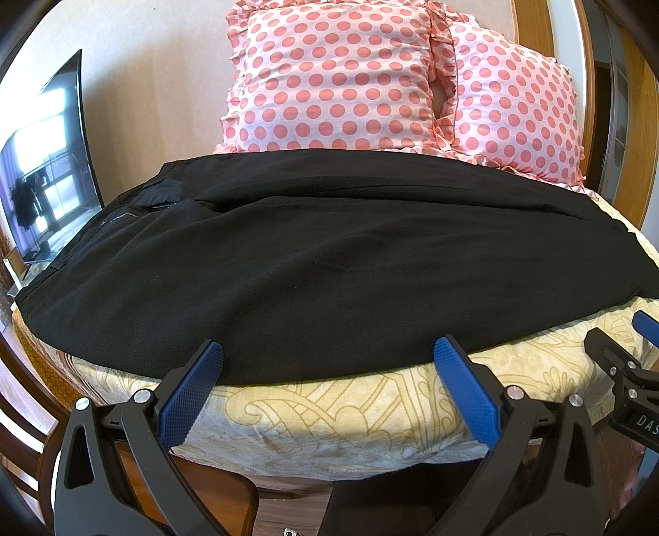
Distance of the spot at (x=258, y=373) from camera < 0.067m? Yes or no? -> no
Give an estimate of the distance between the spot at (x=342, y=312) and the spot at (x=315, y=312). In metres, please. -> 0.014m
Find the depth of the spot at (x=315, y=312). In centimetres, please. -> 12.7cm
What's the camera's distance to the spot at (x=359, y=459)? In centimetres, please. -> 9.2cm
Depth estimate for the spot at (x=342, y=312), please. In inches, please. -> 5.0in
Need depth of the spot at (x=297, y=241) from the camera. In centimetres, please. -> 17.9cm
